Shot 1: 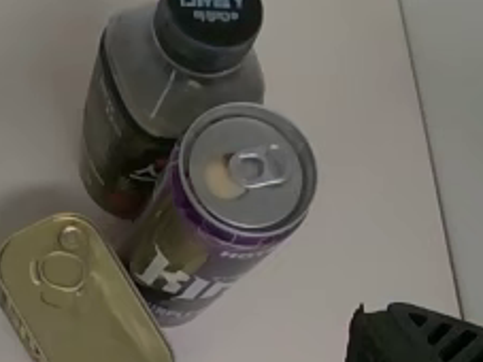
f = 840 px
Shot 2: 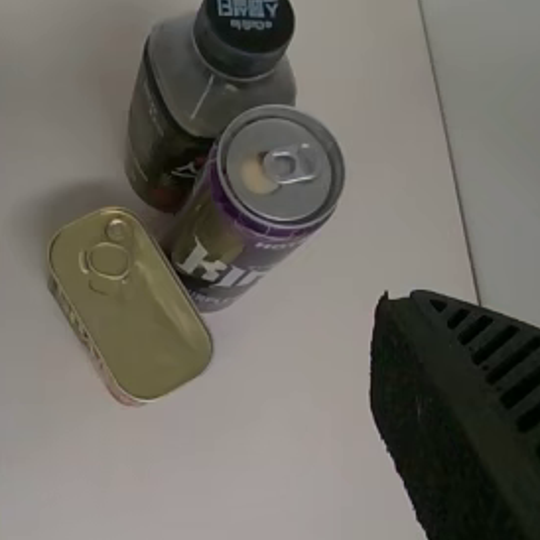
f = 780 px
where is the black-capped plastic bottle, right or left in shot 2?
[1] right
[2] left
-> 2
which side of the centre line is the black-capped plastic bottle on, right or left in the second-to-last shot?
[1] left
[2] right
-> 1
